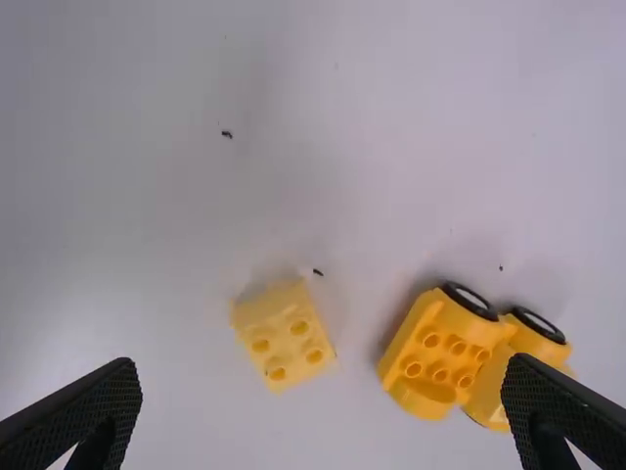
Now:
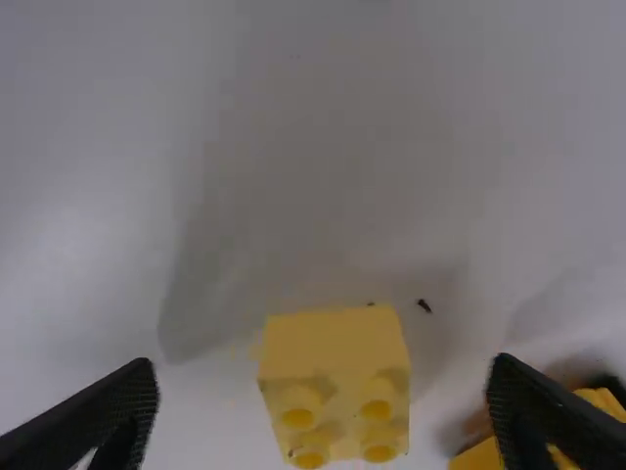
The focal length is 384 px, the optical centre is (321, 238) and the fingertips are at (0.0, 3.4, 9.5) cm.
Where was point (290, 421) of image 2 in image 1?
[258, 349]
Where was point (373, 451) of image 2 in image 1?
[311, 356]
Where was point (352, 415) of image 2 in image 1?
[290, 335]
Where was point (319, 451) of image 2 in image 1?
[281, 366]
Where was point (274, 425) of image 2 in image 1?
[250, 353]
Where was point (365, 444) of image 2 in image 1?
[304, 352]
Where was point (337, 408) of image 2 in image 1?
[281, 334]
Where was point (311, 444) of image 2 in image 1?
[275, 362]
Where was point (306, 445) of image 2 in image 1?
[272, 363]
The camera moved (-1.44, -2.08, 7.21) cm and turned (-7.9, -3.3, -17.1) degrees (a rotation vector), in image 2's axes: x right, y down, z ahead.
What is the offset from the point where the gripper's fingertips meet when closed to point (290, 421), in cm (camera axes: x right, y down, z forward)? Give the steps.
Match in image 1: (258, 349)
Lens distortion: small
With the camera's turn undone = (258, 349) rotated by (7.9, 3.3, 17.1) degrees = (261, 274)
Disparity in y = 274 - 421 = -147 px
Pixels from centre = 274 - 238 = 36 px
Depth = (focal length * move down - pixels from centre * move ahead) / disparity = (384 * (-2.08) - 36 * 7.21) / (-147) = (-798.72 - 259.56) / (-147) = -1058.28 / (-147) = 7.2 cm
Right of the camera = (x - centre x) * depth / focal length = (290 - 321) * 7.2 / 384 = -0.6 cm
Down from the camera = (y - centre y) * depth / focal length = (421 - 238) * 7.2 / 384 = 3.4 cm
From the fingertips = (right, down, depth) - fingertips = (-0.6, 3.4, 7.2) - (0.0, 3.4, 9.5) = (-0.6, 0.0, -2.3) cm
Would the fingertips close on that exact spot? yes
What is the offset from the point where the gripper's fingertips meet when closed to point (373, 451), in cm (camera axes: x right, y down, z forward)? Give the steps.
Match in image 1: (311, 356)
Lens distortion: small
With the camera's turn undone = (311, 356) rotated by (7.9, 3.3, 17.1) degrees = (307, 296)
Disparity in y = 296 - 451 = -155 px
Pixels from centre = 296 - 238 = 58 px
Depth = (focal length * move down - pixels from centre * move ahead) / disparity = (384 * (-2.08) - 58 * 7.21) / (-155) = (-798.72 - 418.18) / (-155) = -1216.9 / (-155) = 7.9 cm
Right of the camera = (x - centre x) * depth / focal length = (373 - 321) * 7.9 / 384 = 1.1 cm
Down from the camera = (y - centre y) * depth / focal length = (451 - 238) * 7.9 / 384 = 4.4 cm
From the fingertips = (right, down, depth) - fingertips = (1.1, 4.4, 7.9) - (0.0, 3.4, 9.5) = (1.1, 1.0, -1.6) cm
Would the fingertips close on that exact spot? yes
